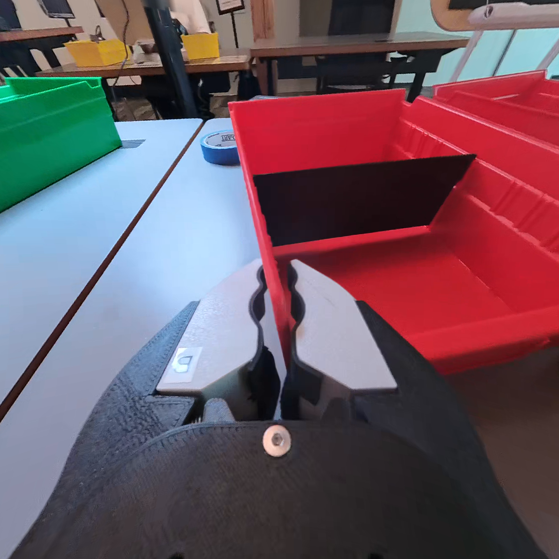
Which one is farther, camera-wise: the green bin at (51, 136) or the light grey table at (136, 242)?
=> Looks like the green bin.
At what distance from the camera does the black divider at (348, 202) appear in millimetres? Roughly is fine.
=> Looks like 215 mm.
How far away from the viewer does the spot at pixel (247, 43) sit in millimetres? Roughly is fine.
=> Approximately 2687 mm.
